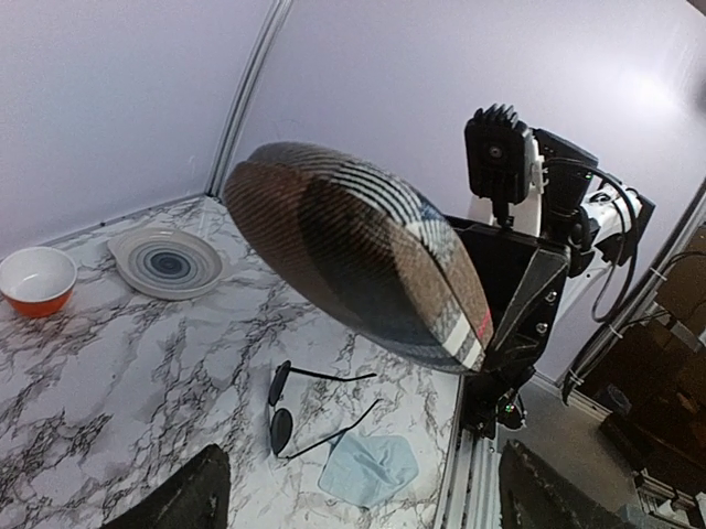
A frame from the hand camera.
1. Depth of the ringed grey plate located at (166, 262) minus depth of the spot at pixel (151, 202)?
-15.4cm
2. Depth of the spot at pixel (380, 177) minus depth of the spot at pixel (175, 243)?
-55.4cm
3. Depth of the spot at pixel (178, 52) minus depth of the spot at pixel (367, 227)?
48.9cm
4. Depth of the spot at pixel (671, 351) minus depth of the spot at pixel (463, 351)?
218.7cm
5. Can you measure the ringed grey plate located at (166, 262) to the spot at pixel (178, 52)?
39.7cm
